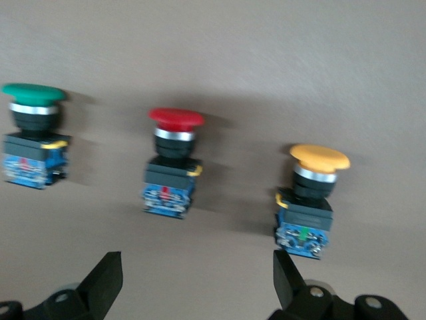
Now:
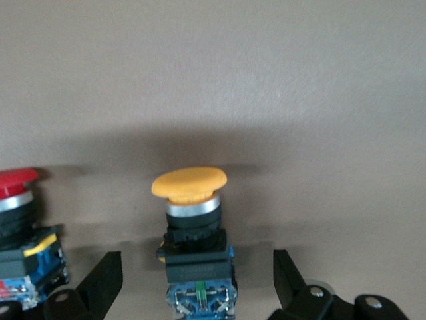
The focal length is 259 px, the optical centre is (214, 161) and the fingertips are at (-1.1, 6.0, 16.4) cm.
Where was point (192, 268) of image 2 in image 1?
[304, 217]
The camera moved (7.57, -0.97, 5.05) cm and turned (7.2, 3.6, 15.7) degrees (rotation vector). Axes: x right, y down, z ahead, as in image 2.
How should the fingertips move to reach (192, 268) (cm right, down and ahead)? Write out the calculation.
In image 1: (304, 217)
Lens distortion: small
Corrected for the turn = (304, 217) rotated by (-7.2, -3.6, -15.7) degrees = (305, 225)
Shift in x = 305 − 192 = 113 px
Pixels from centre = 305 − 214 = 91 px
Depth = (focal length × move right − pixels from centre × move ahead) / shift = (259 × 7.57 − 91 × 5.05) / 113 = (1960.63 − 459.55) / 113 = 1501.08 / 113 = 13.3 cm
Right of the camera = (x − centre x) × depth / focal length = (192 − 214) × 13.3 / 259 = -1.1 cm
Down from the camera = (y − centre y) × depth / focal length = (268 − 161) × 13.3 / 259 = 5.5 cm
From the fingertips = (right, down, depth) − fingertips = (-1.1, 5.5, 13.3) − (-1.1, 6.0, 16.4) = (0.0, -0.5, -3.1) cm
Is that point where the fingertips would close? maybe
